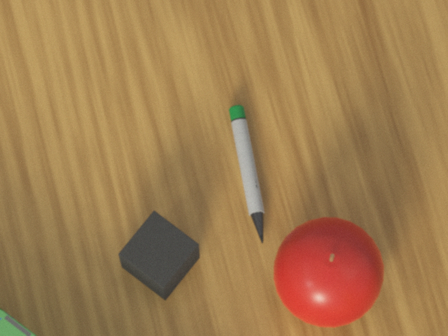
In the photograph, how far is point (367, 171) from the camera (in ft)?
3.640

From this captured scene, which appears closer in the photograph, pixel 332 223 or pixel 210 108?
pixel 332 223

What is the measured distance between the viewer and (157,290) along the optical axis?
3.514 feet

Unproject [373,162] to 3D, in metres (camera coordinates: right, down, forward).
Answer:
(0.099, -0.003, 1.111)

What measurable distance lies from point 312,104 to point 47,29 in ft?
0.614

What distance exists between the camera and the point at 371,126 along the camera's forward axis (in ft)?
3.670

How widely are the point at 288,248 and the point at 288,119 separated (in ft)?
0.377

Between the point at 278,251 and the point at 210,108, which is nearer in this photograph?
the point at 278,251

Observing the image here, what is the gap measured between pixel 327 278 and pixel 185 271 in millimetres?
104

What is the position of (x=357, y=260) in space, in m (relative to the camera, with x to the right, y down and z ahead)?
(0.082, 0.056, 1.029)

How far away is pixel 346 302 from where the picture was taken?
1.028 metres

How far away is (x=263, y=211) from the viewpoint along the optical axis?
3.589 feet

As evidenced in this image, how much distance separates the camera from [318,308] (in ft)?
3.379

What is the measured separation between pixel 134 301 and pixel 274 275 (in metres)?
0.097

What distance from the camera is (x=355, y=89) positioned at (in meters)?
1.126

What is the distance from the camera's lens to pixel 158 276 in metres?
1.052

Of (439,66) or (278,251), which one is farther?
(439,66)

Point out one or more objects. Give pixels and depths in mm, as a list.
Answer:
- pen (247,167): 1100 mm
